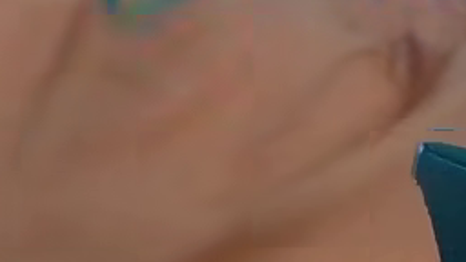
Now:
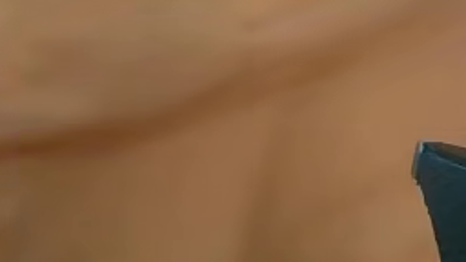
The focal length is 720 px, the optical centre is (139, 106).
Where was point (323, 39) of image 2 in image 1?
[274, 216]
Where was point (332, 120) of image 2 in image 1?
out of view
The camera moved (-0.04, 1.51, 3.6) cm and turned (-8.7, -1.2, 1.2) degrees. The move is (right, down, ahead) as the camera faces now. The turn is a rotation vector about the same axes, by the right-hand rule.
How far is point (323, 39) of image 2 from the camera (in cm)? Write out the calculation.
Match in image 1: (274, 216)
Lens distortion: small
With the camera's turn undone = (274, 216) rotated by (8.7, 1.2, -1.2) degrees = (289, 103)
Disparity in y = 103 - 39 = 64 px
Pixels from centre = 103 - 106 = -3 px
Depth = (focal length × move down - pixels from centre × move ahead) / disparity = (720 × 1.51 - (-3) × 3.6) / 64 = (1087.2 - (-10.8)) / 64 = 1098 / 64 = 17.2 cm
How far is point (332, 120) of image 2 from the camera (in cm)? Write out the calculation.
Match in image 1: out of view, so can't triangulate
Depth ≈ 16.2 cm
